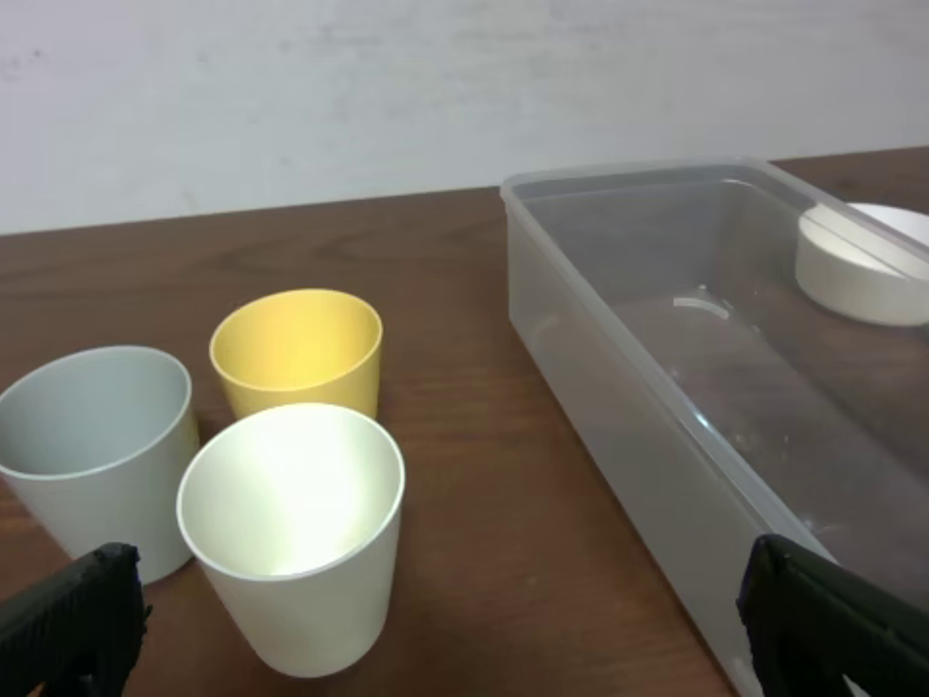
(1) How much more must the gripper move forward for its fingers to be level with the yellow cup at 299,339 (cm)? A rough figure will do. Spell it out.
Solution: Twenty-two centimetres
(2) Robot, is the container at 777,417 under 10 centimetres from your finger tips? Yes or no?
Solution: No
(3) I need to center on the yellow cup at 299,339. Shift left or right?
Solution: Left
